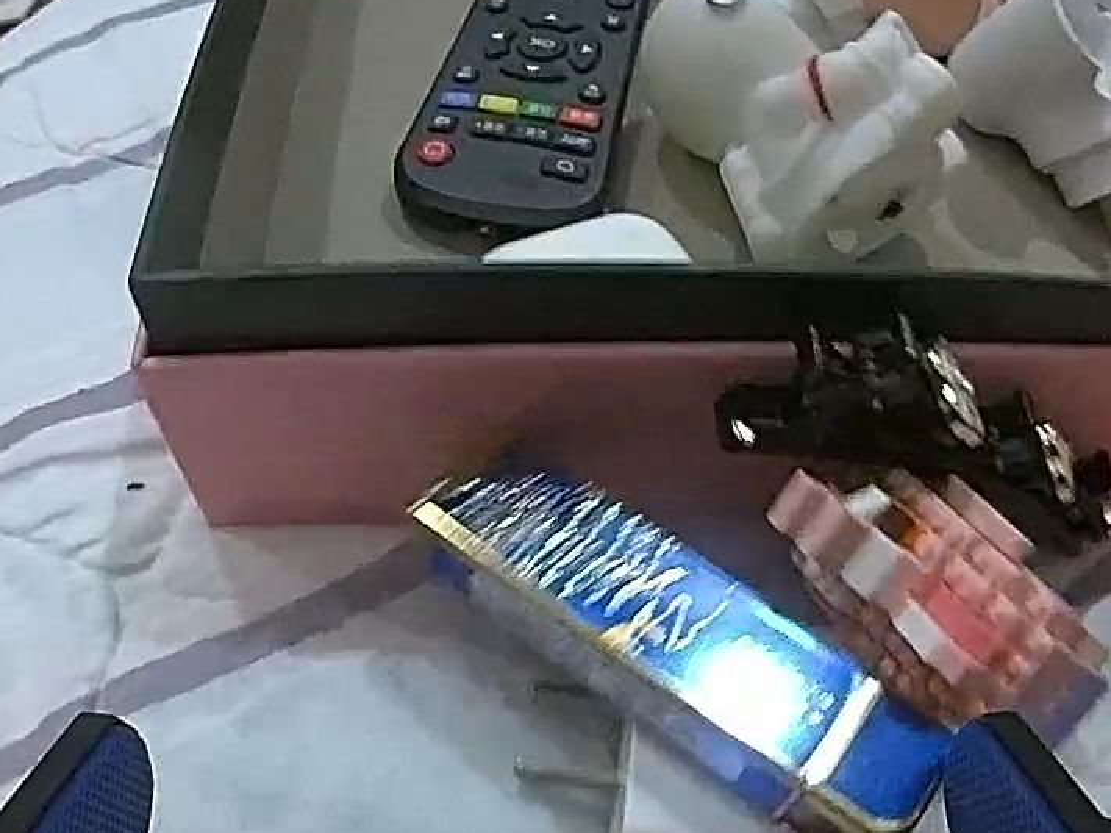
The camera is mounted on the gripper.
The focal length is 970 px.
**Suppose the robot is aiming for the white figurine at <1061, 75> but is positioned above the blue foil packet at <610, 597> by mistake. To fix this, should it move left or right?
(A) left
(B) right**
B

**Does nudging the white figurine on its right side, as the camera sees it, move it farther or closer, relative to the black remote?
(A) farther
(B) closer**
B

**Moving the white figurine and the blue foil packet at <610, 597> only sideways so that one eclipses the other as seen from the camera, which gets eclipsed, the blue foil packet at <610, 597> or the white figurine?
(A) the blue foil packet
(B) the white figurine**
B

